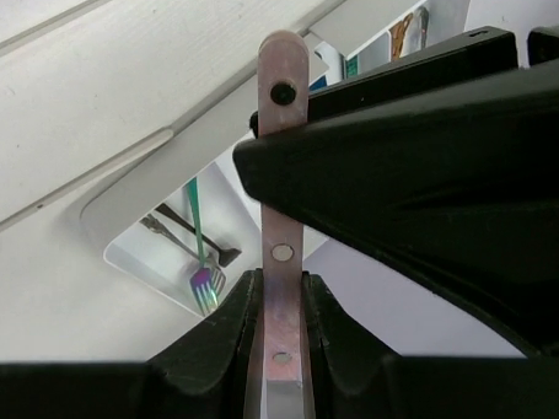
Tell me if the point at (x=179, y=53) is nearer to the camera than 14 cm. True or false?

false

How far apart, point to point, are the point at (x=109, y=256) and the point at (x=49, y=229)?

I'd say 4.7 cm.

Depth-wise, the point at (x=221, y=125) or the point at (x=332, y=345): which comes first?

It looks like the point at (x=332, y=345) is nearer.

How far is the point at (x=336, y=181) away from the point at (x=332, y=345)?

Looks like 4.0 cm.

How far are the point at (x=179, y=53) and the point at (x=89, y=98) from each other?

Around 6.1 cm.

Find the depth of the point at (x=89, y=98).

About 27.8 cm from the camera.

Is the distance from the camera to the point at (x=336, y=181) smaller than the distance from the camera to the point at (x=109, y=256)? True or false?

true

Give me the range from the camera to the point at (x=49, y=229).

Somewhere near 32.7 cm.

